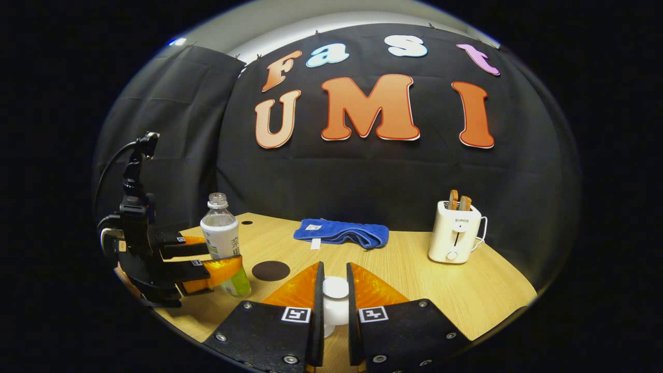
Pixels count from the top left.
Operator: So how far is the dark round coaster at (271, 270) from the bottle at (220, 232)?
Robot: around 22.7 centimetres
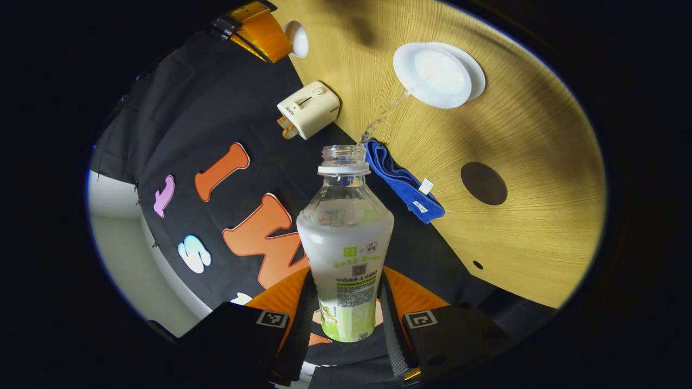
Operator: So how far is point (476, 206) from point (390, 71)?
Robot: around 33.9 centimetres
